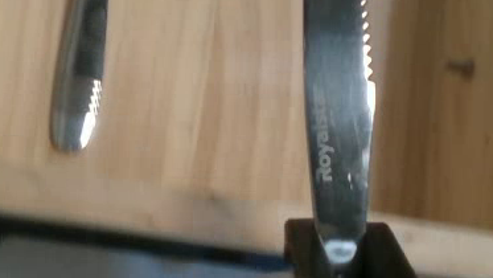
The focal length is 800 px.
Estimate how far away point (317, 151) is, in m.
0.18
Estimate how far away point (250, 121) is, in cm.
35.4
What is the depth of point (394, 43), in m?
0.37
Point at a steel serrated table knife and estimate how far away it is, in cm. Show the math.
Pixel: (339, 86)
Opposite edges: (304, 44), (368, 42)
Size in pixels = sqrt((368 - 304)^2 + (44 - 42)^2) = 64 px
Actual size: about 1.4 cm
Distance = focal length * actual size / size in pixels = 800 * 1.4 / 64 = 17.5 cm
